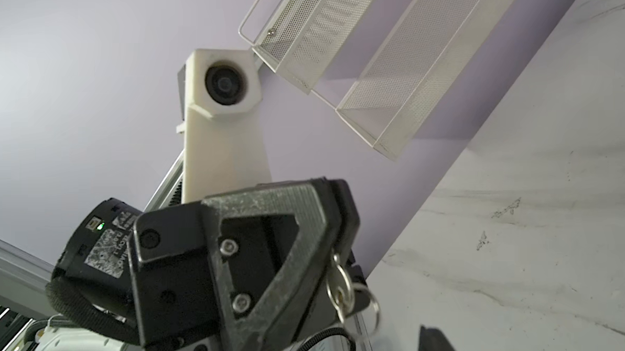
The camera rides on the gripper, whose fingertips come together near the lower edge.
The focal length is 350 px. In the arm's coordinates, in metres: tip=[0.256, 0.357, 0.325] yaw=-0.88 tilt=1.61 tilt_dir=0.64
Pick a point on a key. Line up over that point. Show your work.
Key: pixel (340, 294)
Spot straight below the gripper: below the image
Gap right in the image ≈ 0.001 m
Gap up in the image ≈ 0.019 m
Image right, in the arm's axes = (cos(yaw), sin(yaw)) = (cos(-0.88), sin(-0.88)) = (0.637, -0.771)
Image up, in the arm's axes = (-sin(yaw), cos(yaw)) = (0.771, 0.637)
Move = gap right × image right + gap up × image up = 0.001 × (0.637, -0.771) + 0.019 × (0.771, 0.637) = (0.015, 0.011) m
Goal = tip + move = (0.256, 0.357) + (0.015, 0.011) = (0.271, 0.368) m
Length of the move = √(0.015² + 0.011²) = 0.019 m
Lined up to begin with (within 0.02 m)? 0.019 < 0.02, so yes
